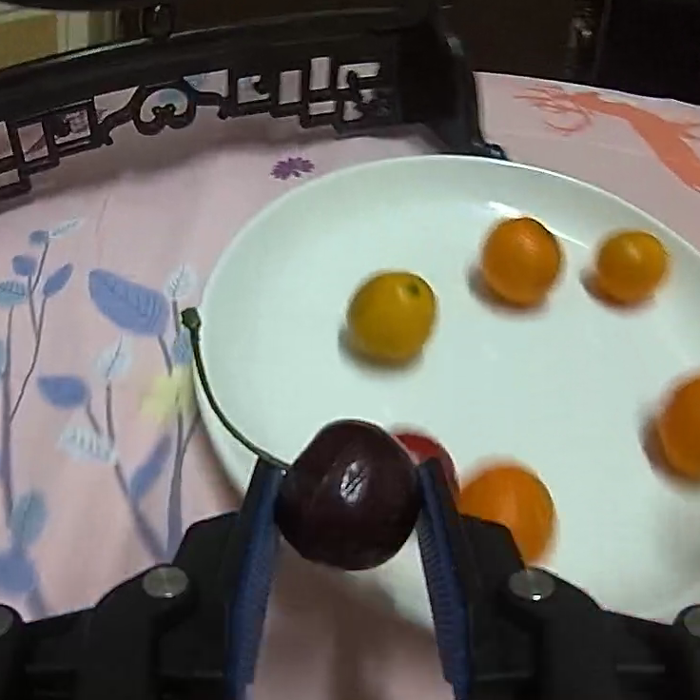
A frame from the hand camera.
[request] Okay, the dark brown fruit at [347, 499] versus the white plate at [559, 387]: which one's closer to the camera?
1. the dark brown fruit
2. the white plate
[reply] 1.
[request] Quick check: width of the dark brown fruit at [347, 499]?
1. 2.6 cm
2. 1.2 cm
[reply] 1.
